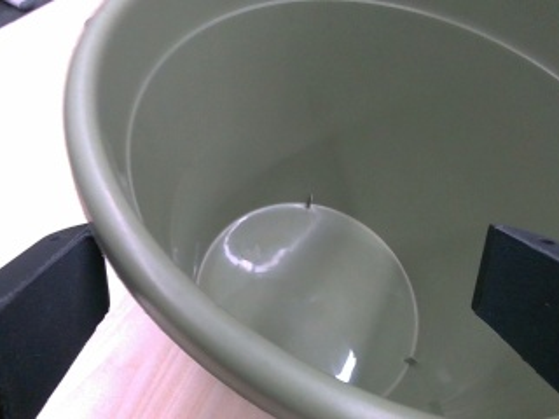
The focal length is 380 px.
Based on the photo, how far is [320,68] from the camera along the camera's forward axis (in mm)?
205

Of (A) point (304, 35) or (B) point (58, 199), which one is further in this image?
(B) point (58, 199)

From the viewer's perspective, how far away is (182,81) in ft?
0.534

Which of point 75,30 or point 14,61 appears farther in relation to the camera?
point 75,30

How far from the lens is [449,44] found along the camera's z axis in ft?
0.638

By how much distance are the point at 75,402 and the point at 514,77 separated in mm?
300

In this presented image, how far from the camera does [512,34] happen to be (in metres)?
0.183

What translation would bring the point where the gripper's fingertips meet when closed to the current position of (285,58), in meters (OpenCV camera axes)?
(0.000, -0.086, 0.083)

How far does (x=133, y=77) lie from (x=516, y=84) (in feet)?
0.576

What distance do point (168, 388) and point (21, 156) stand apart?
0.239 m

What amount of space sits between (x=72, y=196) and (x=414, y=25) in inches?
10.82

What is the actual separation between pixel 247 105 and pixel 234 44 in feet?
0.100

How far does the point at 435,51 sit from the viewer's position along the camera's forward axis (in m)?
0.197

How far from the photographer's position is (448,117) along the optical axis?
0.207 m

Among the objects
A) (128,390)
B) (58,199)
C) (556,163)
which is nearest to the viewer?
(556,163)

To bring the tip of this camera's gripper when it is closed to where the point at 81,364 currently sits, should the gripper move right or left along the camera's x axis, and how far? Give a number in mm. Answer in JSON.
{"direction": "left", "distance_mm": 130}

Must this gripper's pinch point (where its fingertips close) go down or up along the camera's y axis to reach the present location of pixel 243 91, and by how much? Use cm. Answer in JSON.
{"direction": "up", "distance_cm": 6.8}

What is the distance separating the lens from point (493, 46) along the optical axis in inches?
7.41

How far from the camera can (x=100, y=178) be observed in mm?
74

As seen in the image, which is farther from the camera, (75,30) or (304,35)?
(75,30)

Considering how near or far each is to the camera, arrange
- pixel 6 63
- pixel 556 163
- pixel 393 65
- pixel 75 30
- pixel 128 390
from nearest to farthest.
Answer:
pixel 556 163 < pixel 393 65 < pixel 128 390 < pixel 6 63 < pixel 75 30

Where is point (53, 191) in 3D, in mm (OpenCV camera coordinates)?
(-188, -15, 303)

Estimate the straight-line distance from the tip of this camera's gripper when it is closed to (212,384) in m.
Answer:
0.169

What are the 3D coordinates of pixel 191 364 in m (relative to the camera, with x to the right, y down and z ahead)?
(-0.058, 0.101, 0.244)

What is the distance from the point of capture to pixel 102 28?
0.101 metres

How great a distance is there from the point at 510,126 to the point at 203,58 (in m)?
0.153

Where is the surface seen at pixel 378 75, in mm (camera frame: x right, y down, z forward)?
(53, -72, 208)
